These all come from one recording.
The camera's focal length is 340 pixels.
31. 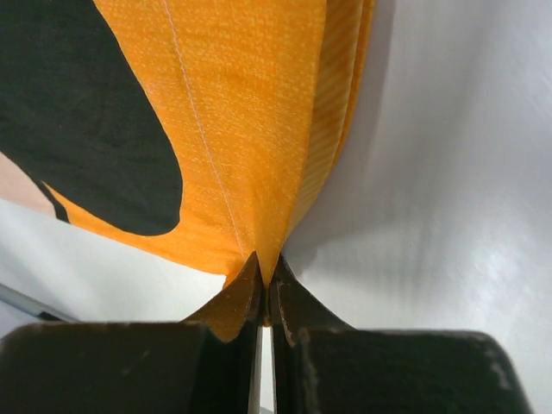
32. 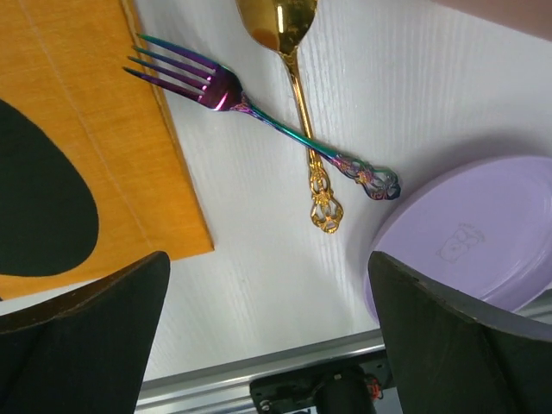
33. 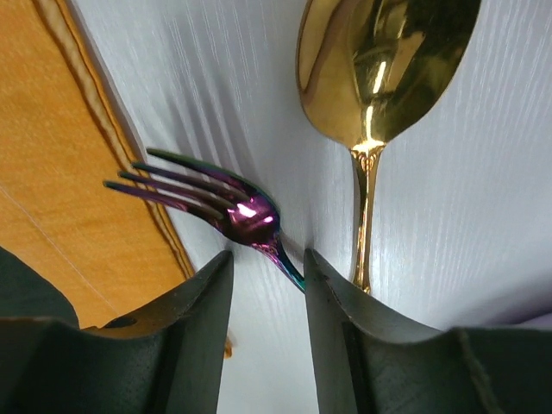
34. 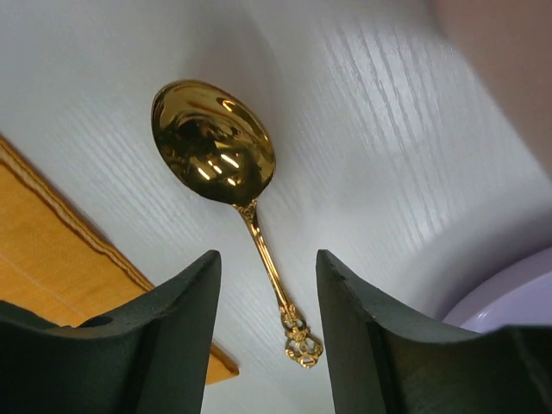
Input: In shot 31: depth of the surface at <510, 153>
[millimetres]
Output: 75 mm
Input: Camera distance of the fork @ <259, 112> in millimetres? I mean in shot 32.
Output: 212 mm
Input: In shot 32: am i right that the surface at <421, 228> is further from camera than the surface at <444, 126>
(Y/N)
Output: Y
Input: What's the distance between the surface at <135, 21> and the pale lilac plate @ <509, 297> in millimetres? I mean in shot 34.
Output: 204 mm
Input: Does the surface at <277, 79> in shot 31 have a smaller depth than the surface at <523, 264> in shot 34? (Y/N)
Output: Y
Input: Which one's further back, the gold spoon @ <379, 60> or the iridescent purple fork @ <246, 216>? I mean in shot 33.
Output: the iridescent purple fork
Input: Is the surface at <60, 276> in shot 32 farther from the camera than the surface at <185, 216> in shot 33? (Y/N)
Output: Y
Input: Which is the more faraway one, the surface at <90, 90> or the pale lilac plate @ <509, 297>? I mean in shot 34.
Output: the pale lilac plate @ <509, 297>
